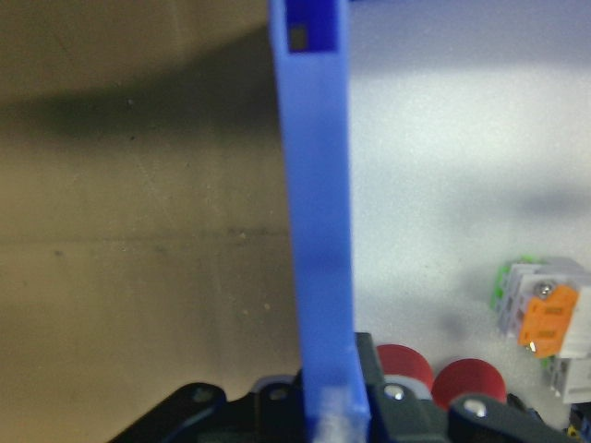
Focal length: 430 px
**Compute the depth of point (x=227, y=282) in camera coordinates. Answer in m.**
0.260 metres

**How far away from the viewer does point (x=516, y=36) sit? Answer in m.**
0.203 metres

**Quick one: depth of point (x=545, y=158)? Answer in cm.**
22.1 centimetres

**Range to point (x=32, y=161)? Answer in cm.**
22.6 centimetres

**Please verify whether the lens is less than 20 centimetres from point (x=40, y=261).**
no

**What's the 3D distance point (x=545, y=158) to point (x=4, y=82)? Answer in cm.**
27.6 centimetres

